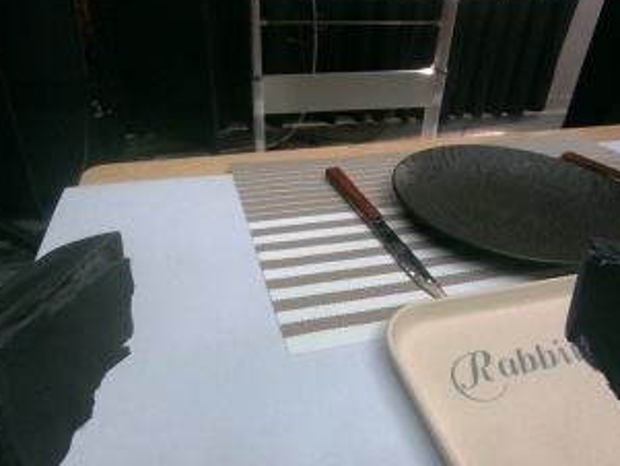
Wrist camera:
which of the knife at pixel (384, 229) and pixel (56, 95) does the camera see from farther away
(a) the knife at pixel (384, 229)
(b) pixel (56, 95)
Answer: (b)
